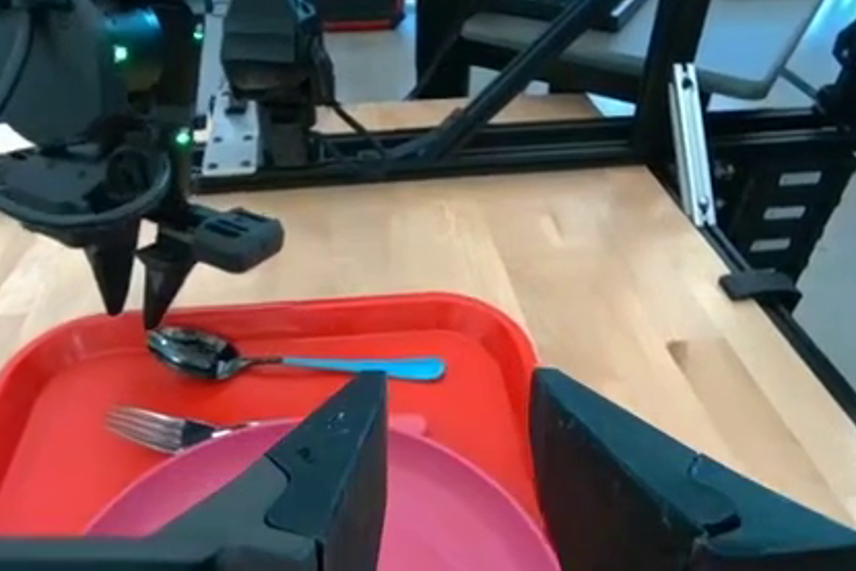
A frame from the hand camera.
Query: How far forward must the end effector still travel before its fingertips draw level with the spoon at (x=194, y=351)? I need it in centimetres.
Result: 31.2 cm forward.
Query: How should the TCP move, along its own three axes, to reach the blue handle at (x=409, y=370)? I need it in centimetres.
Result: It's 0.5 cm left, 14.8 cm down and 31.5 cm forward.
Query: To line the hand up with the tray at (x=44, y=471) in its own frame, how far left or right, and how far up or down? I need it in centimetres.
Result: To line the gripper up with the tray at (x=44, y=471) in its own frame, it should move 22.3 cm left and 17.9 cm down.
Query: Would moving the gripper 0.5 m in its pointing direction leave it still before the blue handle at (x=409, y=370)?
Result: no
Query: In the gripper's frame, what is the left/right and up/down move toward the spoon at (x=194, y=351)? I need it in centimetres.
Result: The alignment correction needed for the spoon at (x=194, y=351) in the gripper's own frame is 14.9 cm left and 13.3 cm down.
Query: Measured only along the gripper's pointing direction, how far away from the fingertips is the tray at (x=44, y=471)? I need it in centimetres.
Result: 24.0 cm forward.
